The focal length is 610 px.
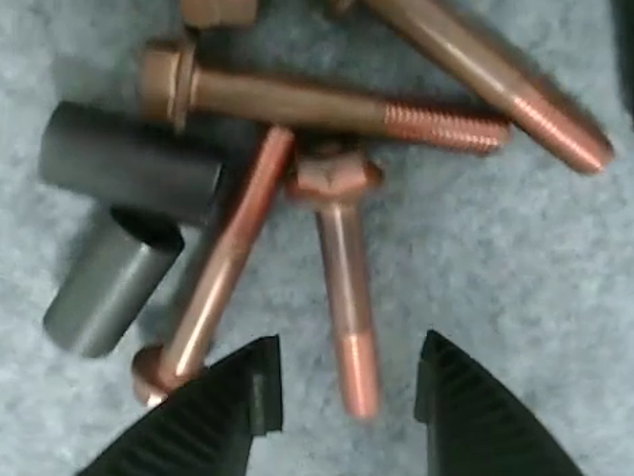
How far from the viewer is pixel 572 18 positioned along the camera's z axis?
4.96 inches

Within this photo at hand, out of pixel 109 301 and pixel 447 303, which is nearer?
pixel 109 301

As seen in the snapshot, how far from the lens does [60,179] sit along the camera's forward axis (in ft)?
0.400

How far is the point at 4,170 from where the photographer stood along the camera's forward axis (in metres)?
0.136

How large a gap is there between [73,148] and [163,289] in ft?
0.145

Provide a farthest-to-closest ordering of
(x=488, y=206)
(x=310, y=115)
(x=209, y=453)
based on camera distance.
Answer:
(x=488, y=206)
(x=310, y=115)
(x=209, y=453)

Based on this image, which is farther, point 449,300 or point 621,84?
point 449,300

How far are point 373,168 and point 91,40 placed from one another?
0.207ft

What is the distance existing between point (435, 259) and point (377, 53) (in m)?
0.051

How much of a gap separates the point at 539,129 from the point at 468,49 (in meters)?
0.024

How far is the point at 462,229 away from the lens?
0.477 ft

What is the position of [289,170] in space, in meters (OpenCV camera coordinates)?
(-0.006, -0.014, 0.129)

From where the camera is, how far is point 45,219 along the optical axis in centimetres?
14.1

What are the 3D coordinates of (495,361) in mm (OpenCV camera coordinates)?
(47, 33, 162)

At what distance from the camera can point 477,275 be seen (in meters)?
0.151

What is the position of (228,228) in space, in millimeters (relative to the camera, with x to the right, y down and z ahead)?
(-19, -2, 133)

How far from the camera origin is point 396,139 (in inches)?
5.03

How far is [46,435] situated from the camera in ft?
0.552

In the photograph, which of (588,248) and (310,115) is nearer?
(310,115)

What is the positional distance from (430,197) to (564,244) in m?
0.036

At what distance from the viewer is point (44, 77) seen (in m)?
0.128

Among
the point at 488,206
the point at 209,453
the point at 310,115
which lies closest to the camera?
the point at 209,453

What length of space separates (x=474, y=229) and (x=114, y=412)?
107 mm
